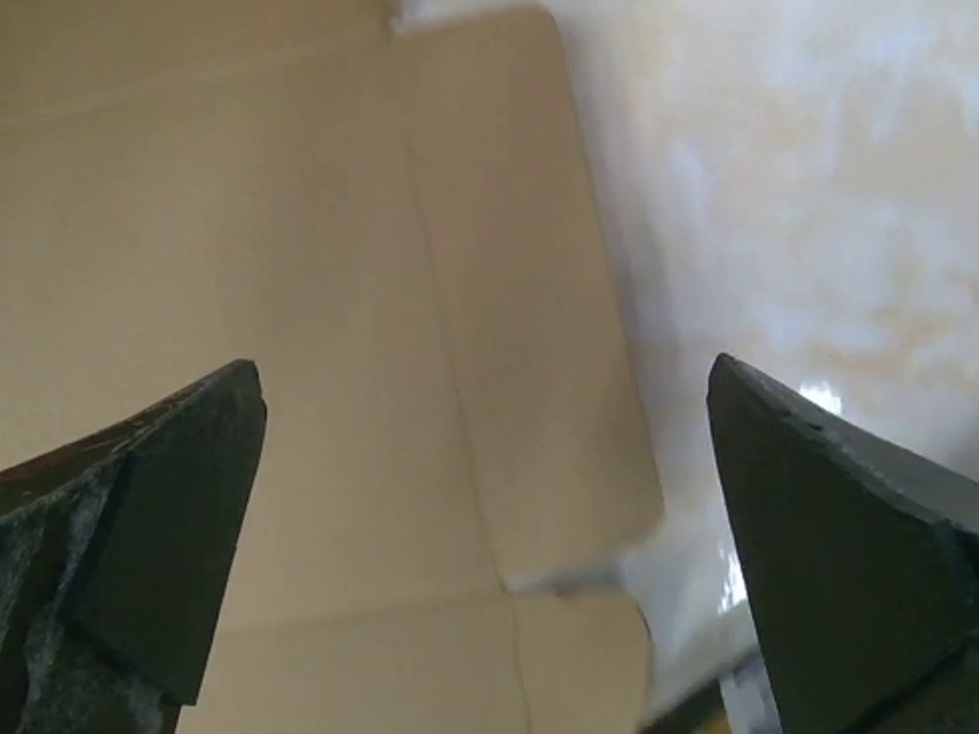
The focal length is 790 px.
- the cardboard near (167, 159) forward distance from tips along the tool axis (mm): 120
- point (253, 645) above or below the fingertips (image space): below
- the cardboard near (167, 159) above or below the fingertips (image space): above
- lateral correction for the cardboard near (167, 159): left
